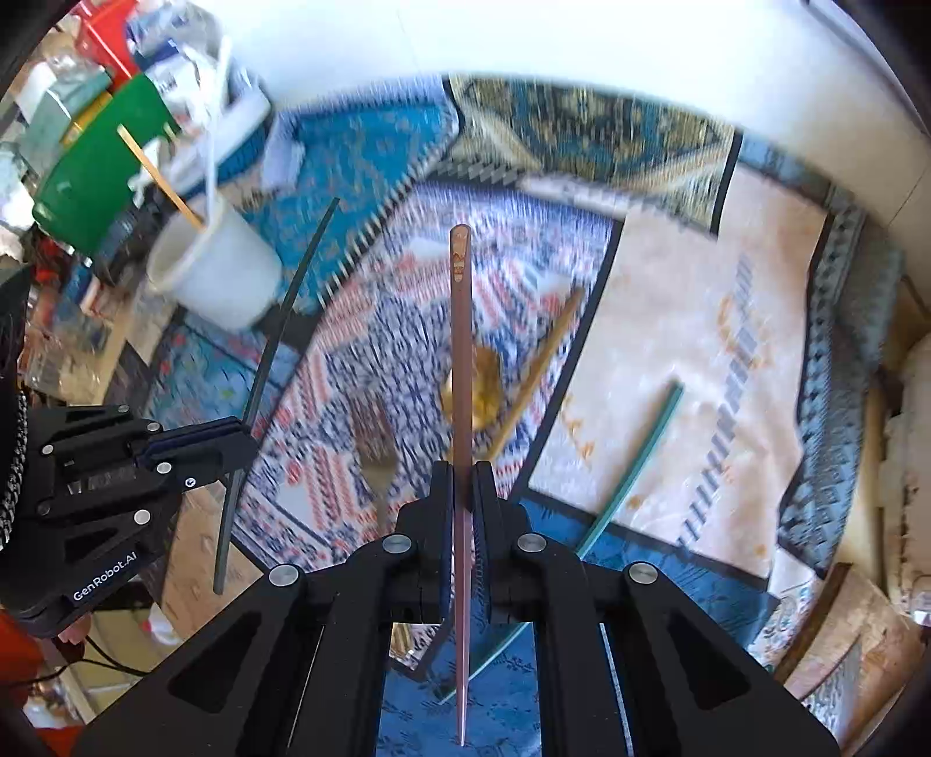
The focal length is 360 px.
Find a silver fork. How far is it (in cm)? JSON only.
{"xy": [366, 408], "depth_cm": 21.9}
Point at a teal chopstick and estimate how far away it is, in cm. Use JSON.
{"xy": [645, 453], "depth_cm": 17.2}
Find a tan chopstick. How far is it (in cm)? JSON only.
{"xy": [189, 213], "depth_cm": 20.7}
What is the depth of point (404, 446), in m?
0.206
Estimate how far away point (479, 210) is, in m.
0.245
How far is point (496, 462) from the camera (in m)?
0.192
